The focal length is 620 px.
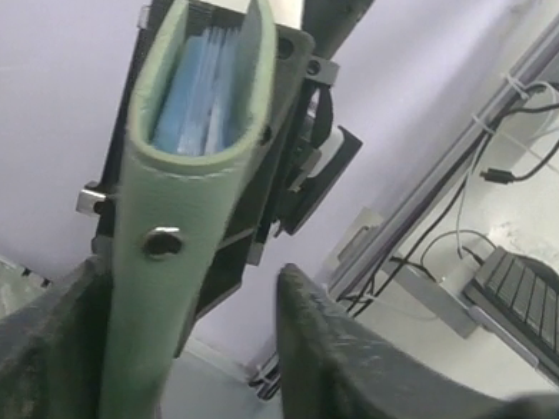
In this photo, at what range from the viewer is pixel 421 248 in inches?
34.78

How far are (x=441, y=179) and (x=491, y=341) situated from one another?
46.5 cm

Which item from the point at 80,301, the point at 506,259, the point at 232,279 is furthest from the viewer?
the point at 506,259

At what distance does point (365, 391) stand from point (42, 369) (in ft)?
0.152

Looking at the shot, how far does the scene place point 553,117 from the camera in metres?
0.724

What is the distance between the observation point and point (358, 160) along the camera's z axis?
2.783ft

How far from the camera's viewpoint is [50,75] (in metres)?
0.745

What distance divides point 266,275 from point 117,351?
2.508 ft

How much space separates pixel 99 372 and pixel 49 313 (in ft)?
0.095

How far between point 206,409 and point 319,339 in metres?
0.754

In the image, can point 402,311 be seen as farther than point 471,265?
Yes

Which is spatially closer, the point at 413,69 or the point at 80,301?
the point at 80,301

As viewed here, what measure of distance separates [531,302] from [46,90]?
64.9cm

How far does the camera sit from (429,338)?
112.2 centimetres

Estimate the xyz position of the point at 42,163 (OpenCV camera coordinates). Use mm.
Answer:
(-315, -61, 792)

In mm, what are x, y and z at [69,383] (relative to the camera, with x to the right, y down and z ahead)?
(-36, 30, 103)

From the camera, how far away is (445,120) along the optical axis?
83.3 cm

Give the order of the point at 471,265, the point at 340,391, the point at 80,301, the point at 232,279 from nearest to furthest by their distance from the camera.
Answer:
1. the point at 340,391
2. the point at 80,301
3. the point at 232,279
4. the point at 471,265

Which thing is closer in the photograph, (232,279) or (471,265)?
(232,279)

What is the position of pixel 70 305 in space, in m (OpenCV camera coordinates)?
(-0.038, 0.017, 0.108)

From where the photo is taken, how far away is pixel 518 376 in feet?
3.857

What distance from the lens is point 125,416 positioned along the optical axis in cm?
12.9

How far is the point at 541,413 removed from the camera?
3.8 centimetres
